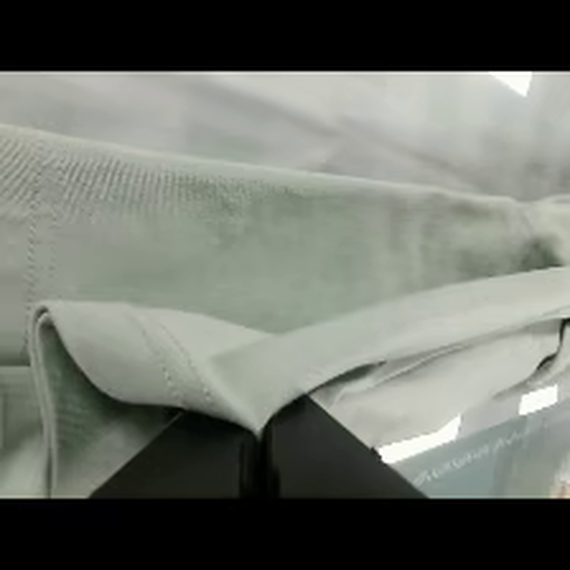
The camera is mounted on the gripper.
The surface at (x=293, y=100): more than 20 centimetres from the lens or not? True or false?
True
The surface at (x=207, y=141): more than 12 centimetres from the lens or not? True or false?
True
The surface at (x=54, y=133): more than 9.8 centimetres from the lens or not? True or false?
True
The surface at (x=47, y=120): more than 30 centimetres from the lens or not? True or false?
False
